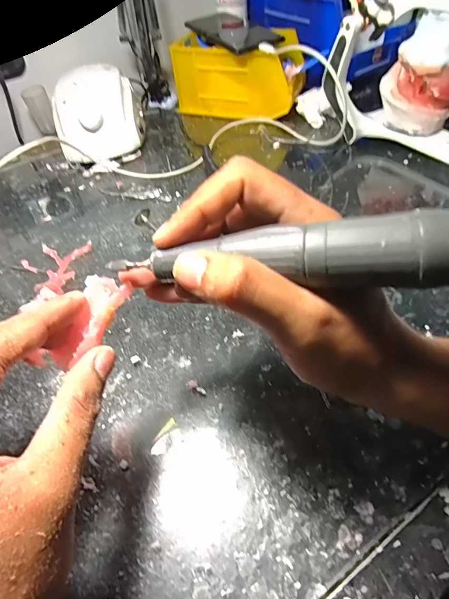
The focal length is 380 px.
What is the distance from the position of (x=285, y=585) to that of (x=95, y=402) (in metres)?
0.14

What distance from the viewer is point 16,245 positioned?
1.277ft

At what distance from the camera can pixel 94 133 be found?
18.28 inches

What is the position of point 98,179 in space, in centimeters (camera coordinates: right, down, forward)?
(-15.4, -14.7, 46.6)

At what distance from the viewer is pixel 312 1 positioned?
0.53 m

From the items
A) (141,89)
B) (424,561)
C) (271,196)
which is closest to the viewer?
(271,196)

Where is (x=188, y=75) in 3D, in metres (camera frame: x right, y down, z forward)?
(-0.050, -0.312, 0.528)

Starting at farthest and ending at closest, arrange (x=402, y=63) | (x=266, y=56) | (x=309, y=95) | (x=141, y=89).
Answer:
(x=141, y=89), (x=309, y=95), (x=266, y=56), (x=402, y=63)

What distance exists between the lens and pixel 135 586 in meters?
0.20

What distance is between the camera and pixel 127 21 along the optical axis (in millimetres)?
485

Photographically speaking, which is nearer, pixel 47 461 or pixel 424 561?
pixel 47 461

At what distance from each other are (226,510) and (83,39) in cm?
59.7

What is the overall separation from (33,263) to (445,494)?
0.37 meters

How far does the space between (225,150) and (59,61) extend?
10.41 inches

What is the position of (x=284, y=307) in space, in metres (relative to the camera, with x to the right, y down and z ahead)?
(0.023, 0.003, 0.143)

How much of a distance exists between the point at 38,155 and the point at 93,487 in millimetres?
463

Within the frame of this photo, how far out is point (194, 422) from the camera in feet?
0.83

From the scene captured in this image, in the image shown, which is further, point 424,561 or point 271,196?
point 424,561

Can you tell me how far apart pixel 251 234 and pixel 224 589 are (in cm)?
17.8

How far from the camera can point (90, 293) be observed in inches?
7.50

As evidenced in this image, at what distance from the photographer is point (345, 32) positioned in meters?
0.39

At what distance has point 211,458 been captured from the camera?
238mm

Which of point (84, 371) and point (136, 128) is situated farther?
point (136, 128)
